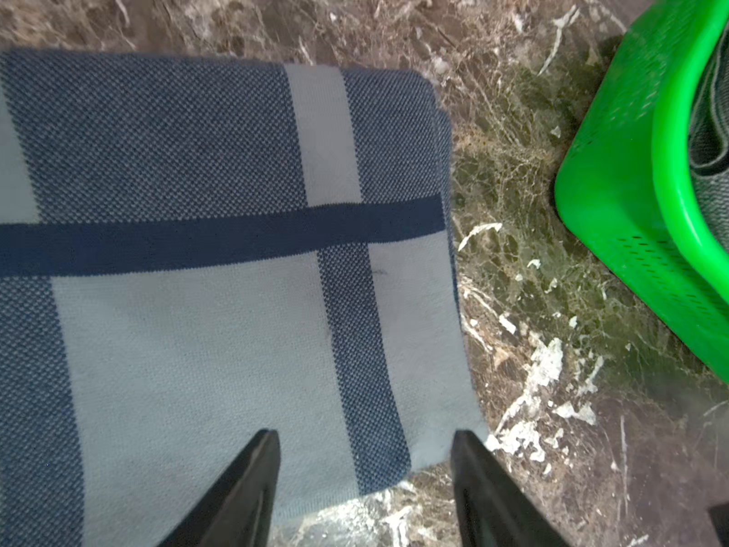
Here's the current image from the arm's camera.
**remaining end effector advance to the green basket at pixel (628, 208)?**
11.7 cm

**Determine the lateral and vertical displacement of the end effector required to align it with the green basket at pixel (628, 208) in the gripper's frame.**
right 15.7 cm, up 3.8 cm

